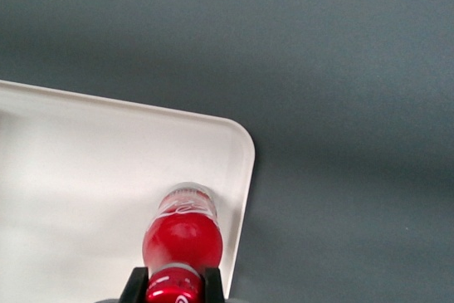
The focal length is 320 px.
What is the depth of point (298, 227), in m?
0.315
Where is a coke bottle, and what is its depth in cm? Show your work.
Position in the image: (182, 245)
Edge pixels: (144, 263), (218, 264)
Span in pixels = √((218 − 144)² + (264 − 263)²) = 74 px
Physical span ≈ 4.0 cm
Distance from the camera = focal length × physical span ÷ span in pixels = 320 × 4.0 ÷ 74 = 17.3 cm
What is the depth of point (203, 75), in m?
0.319
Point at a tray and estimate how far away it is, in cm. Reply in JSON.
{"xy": [64, 174], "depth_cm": 32.3}
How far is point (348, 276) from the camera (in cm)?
31.3
